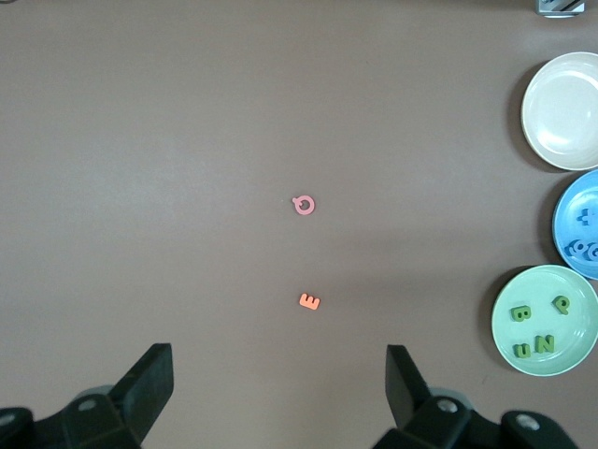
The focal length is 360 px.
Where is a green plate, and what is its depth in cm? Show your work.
Pixel: (545, 313)
Opposite edges: (544, 266), (544, 375)
Apparent size = 375 - 266 = 109 px
Physical size ≈ 19.5 cm
Depth = focal length · physical size / apparent size = 360 · 19.5 / 109 = 64.4 cm
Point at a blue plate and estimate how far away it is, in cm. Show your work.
Pixel: (576, 212)
Opposite edges: (575, 181), (575, 269)
Apparent size = 269 - 181 = 88 px
Physical size ≈ 15.6 cm
Depth = focal length · physical size / apparent size = 360 · 15.6 / 88 = 63.8 cm
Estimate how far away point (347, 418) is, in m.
0.648
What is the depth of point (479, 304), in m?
0.649
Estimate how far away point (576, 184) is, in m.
0.623
